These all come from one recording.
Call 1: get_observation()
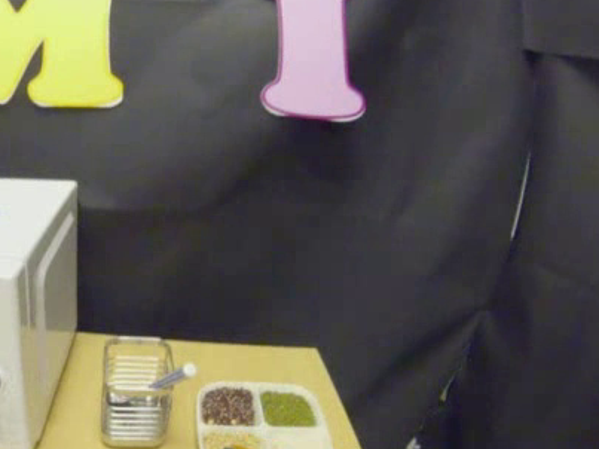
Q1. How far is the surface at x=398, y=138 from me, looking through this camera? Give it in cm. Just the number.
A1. 71.2

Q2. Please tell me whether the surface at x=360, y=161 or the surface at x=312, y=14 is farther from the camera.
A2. surface at x=360, y=161

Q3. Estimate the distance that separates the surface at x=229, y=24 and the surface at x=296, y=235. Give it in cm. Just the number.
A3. 35.1

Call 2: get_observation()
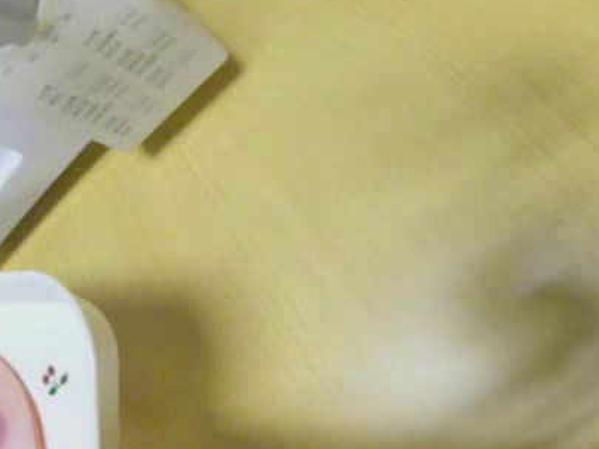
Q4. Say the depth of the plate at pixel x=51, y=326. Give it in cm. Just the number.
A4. 14.6

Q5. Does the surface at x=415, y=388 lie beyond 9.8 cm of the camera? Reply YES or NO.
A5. YES

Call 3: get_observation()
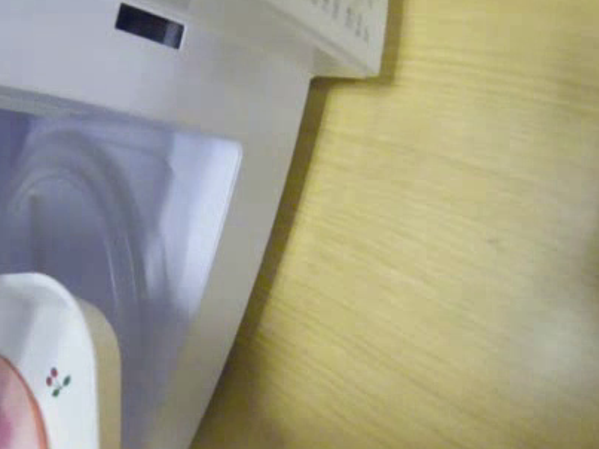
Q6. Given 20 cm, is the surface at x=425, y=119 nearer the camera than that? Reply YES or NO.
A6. YES

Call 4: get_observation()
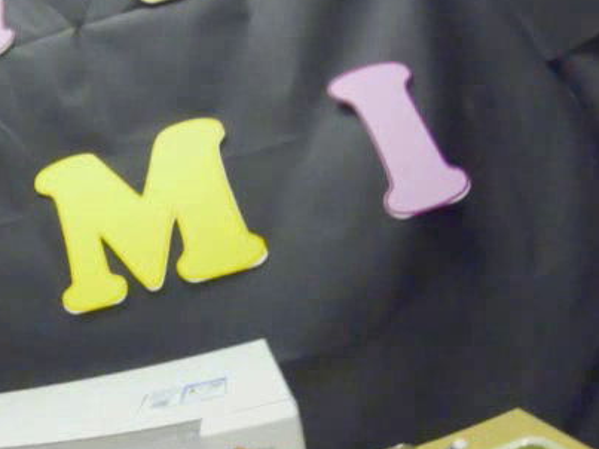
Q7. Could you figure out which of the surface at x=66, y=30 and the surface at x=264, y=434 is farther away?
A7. surface at x=66, y=30

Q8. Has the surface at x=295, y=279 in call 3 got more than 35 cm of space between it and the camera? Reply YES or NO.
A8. NO

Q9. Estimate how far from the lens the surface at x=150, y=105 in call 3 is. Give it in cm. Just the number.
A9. 14.1

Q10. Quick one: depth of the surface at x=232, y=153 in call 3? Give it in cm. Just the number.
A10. 17.6

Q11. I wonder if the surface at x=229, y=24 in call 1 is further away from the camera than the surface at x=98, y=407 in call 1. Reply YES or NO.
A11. YES

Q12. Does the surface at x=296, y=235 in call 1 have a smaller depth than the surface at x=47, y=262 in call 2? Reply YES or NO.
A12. NO

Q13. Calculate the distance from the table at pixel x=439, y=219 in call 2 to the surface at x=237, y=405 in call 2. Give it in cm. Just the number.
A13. 10.8

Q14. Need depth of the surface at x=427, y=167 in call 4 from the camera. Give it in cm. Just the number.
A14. 72.0

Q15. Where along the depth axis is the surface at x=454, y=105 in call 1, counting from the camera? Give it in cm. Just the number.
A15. 72.1

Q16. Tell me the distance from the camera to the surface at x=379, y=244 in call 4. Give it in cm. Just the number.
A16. 72.0

